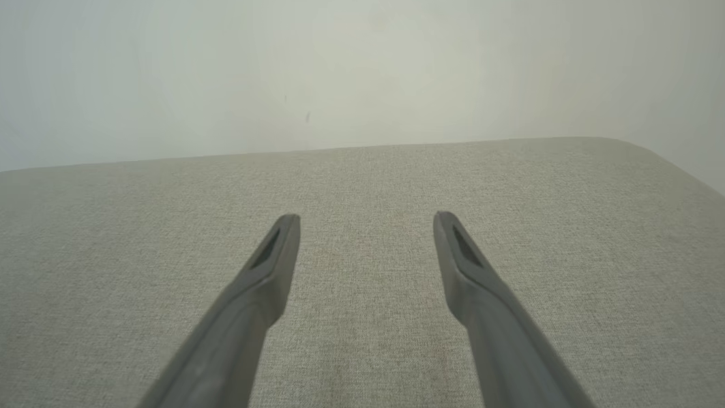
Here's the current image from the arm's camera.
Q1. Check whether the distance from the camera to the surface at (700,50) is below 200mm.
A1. Nope

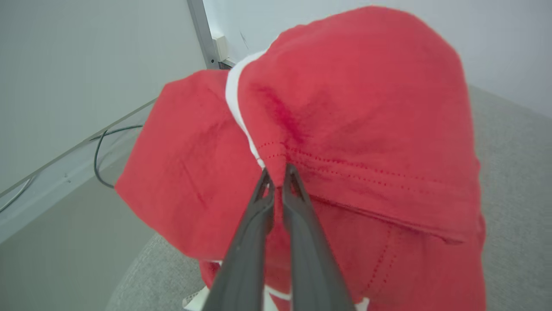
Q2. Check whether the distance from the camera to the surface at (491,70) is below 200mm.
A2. Nope

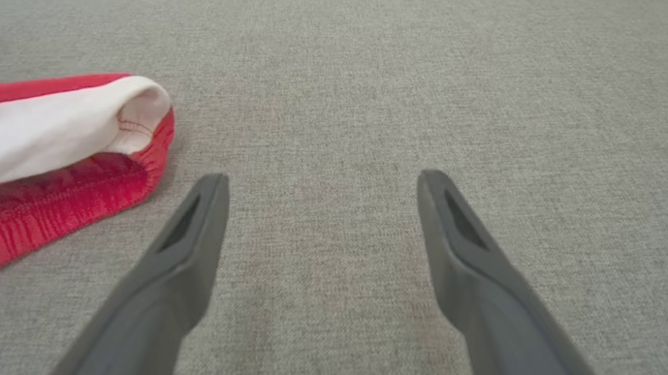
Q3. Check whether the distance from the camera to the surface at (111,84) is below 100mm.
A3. Nope

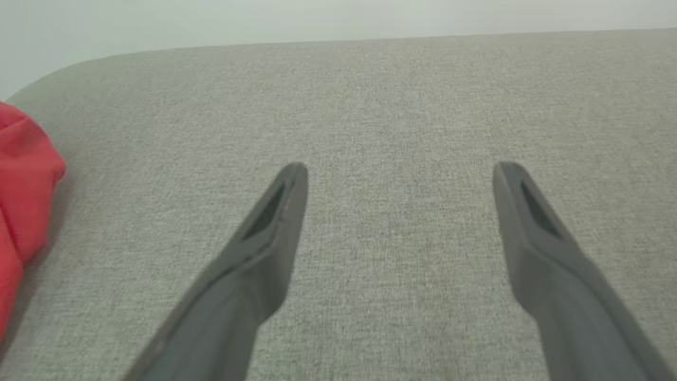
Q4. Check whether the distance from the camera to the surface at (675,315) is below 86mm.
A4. Nope

